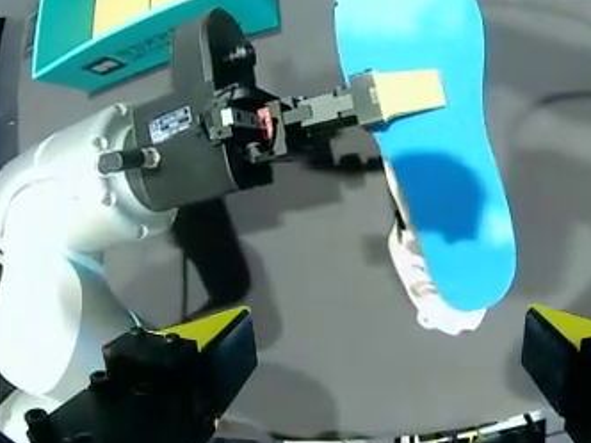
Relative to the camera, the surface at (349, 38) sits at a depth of 19.8cm.
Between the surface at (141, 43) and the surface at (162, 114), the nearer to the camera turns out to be the surface at (162, 114).
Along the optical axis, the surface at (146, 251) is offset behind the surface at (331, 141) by 10.8cm.
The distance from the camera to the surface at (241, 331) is 10.9cm.
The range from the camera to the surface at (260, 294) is 52.5cm.
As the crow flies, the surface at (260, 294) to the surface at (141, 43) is 37.8cm.
